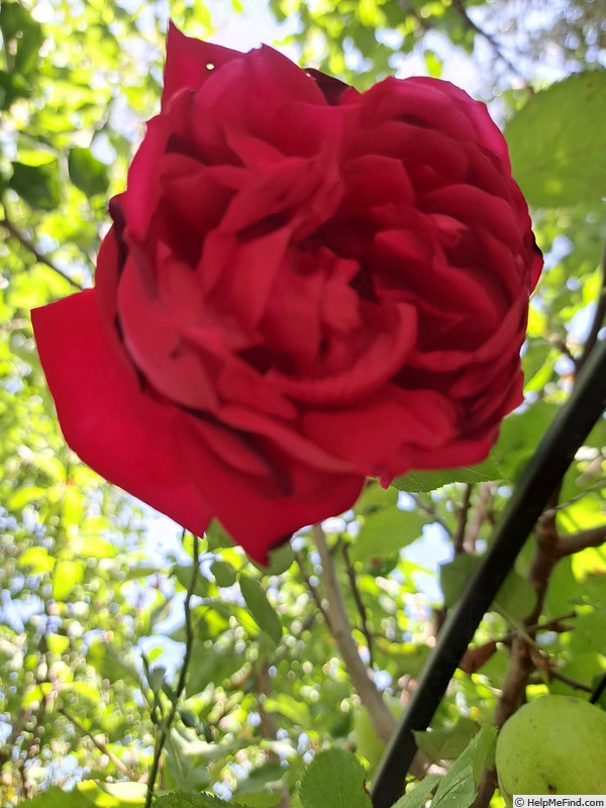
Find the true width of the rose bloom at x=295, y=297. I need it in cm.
9.5 cm

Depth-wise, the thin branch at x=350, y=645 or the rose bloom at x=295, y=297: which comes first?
the rose bloom

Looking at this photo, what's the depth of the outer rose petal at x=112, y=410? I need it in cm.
16.7 cm

